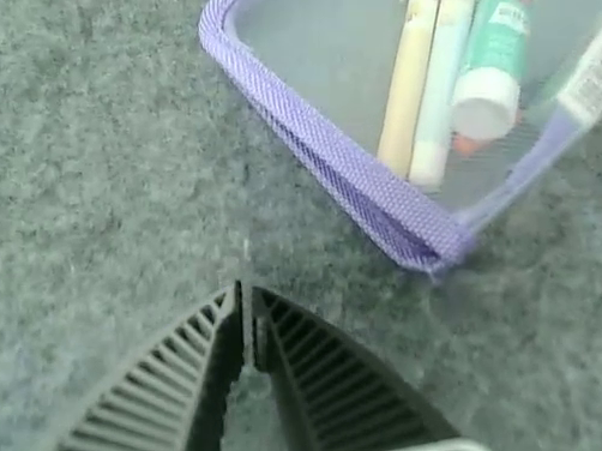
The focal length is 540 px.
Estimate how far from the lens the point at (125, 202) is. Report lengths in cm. 17.2 centimetres.
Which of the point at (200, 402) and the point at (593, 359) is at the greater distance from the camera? The point at (593, 359).
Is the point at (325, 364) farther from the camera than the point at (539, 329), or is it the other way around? The point at (539, 329).
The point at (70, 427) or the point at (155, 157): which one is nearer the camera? The point at (70, 427).
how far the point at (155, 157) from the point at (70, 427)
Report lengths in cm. 11.1 centimetres.
